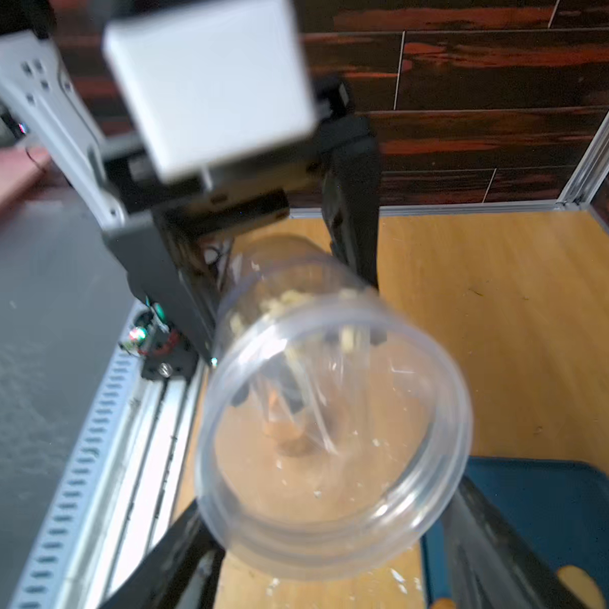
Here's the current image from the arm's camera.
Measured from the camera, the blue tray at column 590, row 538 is 35cm away.
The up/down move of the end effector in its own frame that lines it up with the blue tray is 27cm down.
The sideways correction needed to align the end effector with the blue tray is 26cm to the right.
